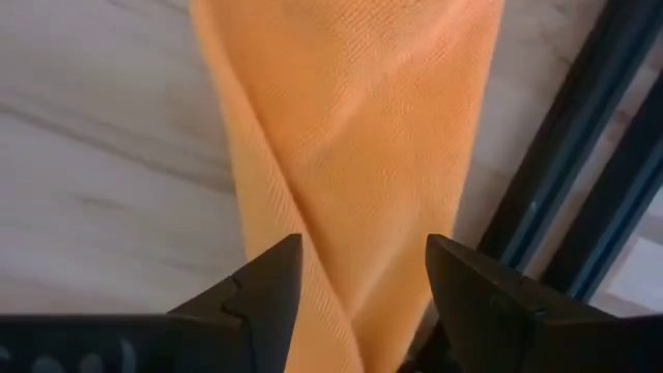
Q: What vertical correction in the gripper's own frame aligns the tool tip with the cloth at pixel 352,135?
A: Up: 2.2 centimeters
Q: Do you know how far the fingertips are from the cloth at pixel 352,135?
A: Around 7.2 centimeters
